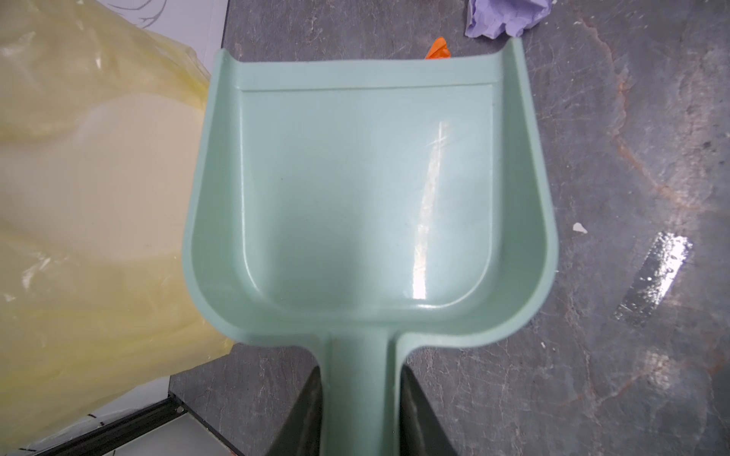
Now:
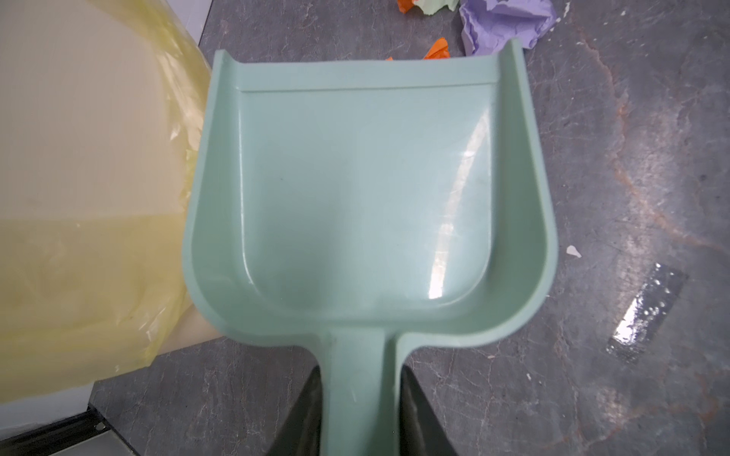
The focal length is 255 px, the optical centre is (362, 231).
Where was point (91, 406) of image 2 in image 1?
[171, 393]
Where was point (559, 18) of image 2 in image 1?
[555, 1]
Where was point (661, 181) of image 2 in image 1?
[663, 152]
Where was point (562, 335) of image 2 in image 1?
[573, 305]
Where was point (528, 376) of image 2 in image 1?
[542, 344]
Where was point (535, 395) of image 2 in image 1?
[550, 361]
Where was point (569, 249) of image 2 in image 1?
[575, 226]
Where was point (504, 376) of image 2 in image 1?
[520, 346]
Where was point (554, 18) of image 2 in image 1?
[551, 3]
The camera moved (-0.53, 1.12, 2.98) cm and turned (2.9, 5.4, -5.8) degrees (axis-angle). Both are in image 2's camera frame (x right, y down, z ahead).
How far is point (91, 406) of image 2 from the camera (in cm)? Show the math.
Same point in image 1: (171, 393)
Lens distortion: small, but non-square pixels can throw off triangulation
Depth by eye: about 41.7 cm
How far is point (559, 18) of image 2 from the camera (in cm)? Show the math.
Same point in image 1: (555, 1)
Lens distortion: small, but non-square pixels can throw off triangulation
Depth by eye: about 23.2 cm
